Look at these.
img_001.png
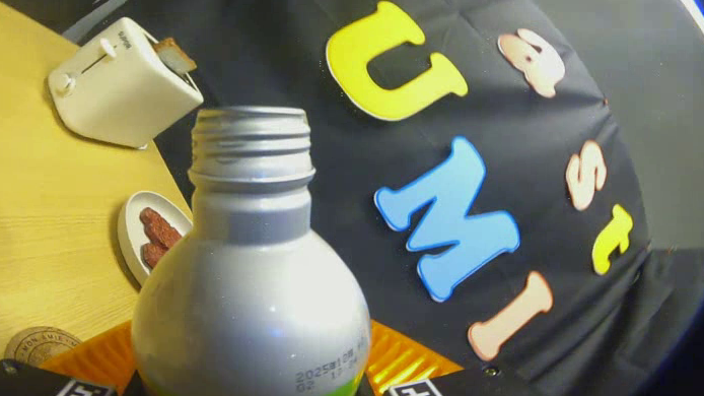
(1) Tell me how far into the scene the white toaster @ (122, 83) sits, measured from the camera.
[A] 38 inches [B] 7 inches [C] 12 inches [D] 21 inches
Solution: [C]
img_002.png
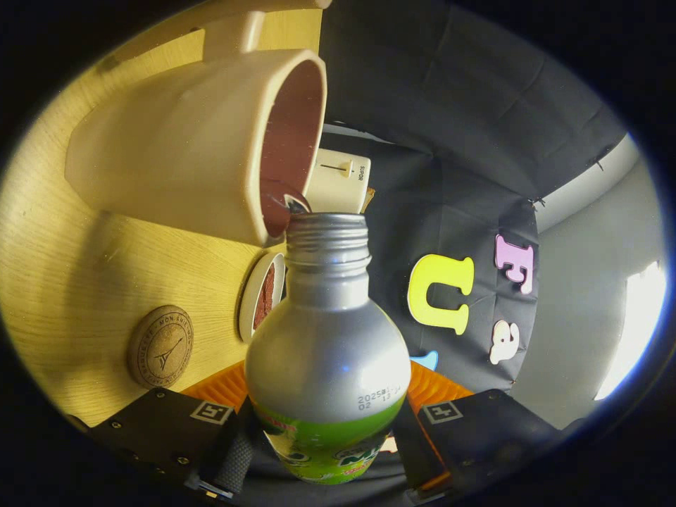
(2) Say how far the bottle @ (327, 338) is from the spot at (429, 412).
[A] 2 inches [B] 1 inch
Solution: [A]
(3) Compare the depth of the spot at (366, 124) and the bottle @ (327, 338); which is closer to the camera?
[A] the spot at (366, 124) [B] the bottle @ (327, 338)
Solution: [B]
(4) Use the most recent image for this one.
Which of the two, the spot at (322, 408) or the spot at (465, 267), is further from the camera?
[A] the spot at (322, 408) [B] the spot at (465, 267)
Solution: [B]
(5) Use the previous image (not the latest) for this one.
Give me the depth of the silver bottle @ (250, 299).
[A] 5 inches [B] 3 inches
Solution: [B]
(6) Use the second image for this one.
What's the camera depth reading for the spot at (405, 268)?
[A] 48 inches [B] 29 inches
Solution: [B]
